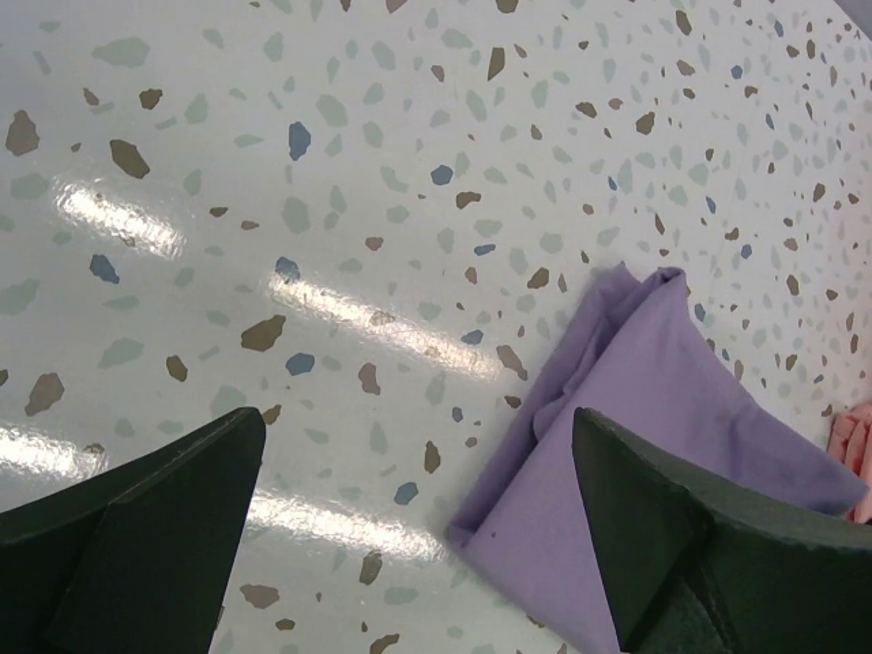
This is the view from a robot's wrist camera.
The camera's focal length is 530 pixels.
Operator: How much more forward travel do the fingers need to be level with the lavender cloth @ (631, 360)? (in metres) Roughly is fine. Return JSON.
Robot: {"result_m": 0.15}
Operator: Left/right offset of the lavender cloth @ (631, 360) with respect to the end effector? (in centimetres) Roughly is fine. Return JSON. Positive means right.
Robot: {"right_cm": 14}
